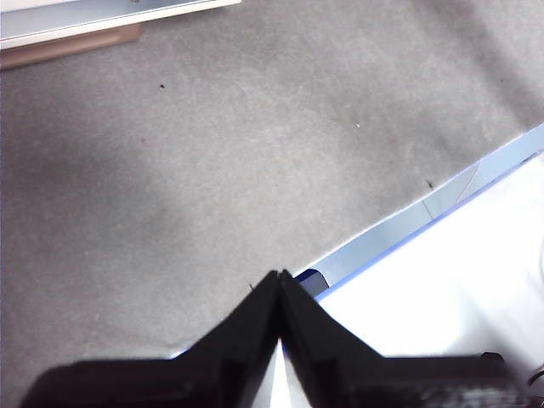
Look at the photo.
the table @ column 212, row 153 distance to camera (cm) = 31.2
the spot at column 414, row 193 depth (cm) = 38.6
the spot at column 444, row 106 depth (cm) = 43.3
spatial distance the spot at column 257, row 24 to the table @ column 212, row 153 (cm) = 13.8
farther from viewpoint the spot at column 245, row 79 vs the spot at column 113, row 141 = spot at column 245, row 79
